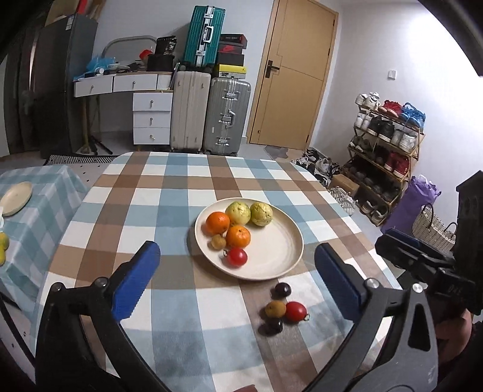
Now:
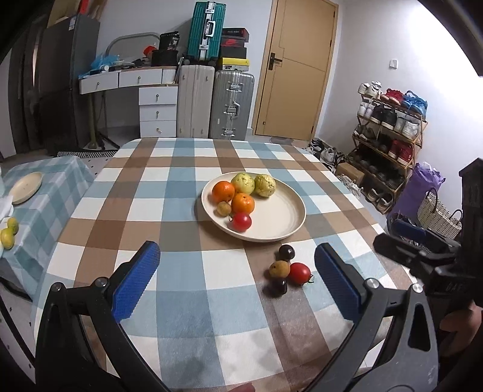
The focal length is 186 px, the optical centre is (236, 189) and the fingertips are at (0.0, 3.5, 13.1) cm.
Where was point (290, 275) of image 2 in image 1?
[286, 314]
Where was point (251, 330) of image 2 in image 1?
[247, 368]
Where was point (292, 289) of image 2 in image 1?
[287, 327]
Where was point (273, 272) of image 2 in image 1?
[269, 313]
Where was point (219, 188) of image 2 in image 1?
[213, 220]
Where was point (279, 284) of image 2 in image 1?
[275, 325]
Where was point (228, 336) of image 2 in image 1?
[224, 372]
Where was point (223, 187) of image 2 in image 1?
[218, 219]
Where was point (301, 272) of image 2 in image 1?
[297, 311]
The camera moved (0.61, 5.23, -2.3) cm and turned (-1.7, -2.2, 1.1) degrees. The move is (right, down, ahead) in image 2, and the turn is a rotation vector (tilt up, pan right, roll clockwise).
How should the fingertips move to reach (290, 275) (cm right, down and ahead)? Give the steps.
Match in image 1: (286, 314)
Lens distortion: too large to triangulate
Depth ≈ 25.9 cm
Right of the camera ≈ 8.3 cm
Down from the camera ≈ 13.4 cm
From the fingertips = (right, down, depth) − fingertips = (8.3, 13.4, 25.9) − (0.0, 3.5, 13.1) = (8.3, 9.9, 12.8) cm
If I closed now, would that point be between the fingertips? no
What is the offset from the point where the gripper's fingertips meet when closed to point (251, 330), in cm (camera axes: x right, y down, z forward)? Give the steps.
Match in image 1: (247, 368)
Lens distortion: too large to triangulate
Depth ≈ 19.2 cm
Right of the camera ≈ 2.0 cm
Down from the camera ≈ 18.7 cm
From the fingertips = (right, down, depth) − fingertips = (2.0, 18.7, 19.2) − (0.0, 3.5, 13.1) = (2.0, 15.2, 6.1) cm
If I closed now, would that point be between the fingertips? no
